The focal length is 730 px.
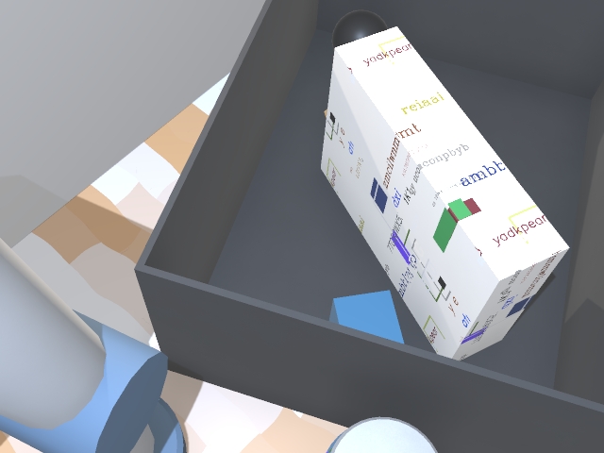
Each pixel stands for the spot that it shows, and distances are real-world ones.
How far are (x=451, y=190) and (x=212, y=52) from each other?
468 mm

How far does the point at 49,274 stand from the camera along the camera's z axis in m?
0.611

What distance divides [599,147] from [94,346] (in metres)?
0.491

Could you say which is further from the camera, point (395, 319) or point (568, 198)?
point (568, 198)

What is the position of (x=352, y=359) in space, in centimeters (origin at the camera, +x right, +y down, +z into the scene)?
(3.1, 8.0, 44.1)

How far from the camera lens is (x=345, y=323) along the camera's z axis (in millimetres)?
549

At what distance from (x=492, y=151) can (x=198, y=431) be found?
297 millimetres

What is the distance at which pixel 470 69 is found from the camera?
750 mm

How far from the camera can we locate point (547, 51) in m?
0.703

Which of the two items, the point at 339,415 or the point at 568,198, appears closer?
the point at 339,415

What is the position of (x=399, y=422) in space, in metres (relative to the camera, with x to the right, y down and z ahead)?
(0.057, 0.114, 0.425)

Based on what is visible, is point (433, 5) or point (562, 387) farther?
point (433, 5)

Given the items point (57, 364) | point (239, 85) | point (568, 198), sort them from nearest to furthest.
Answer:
point (57, 364) < point (239, 85) < point (568, 198)

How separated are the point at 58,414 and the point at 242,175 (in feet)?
1.048

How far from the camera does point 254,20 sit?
2.928ft

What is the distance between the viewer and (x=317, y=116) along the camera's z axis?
2.325 ft

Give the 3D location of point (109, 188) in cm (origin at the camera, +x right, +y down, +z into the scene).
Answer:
(-17.4, -3.5, 65.8)

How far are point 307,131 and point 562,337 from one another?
0.968ft

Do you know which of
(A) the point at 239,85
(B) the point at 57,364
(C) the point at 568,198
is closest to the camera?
(B) the point at 57,364

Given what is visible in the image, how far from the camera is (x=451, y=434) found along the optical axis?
49.9cm

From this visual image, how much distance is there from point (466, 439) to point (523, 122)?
0.347 metres

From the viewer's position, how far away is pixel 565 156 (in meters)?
0.697

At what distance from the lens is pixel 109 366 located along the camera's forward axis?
35.9 cm
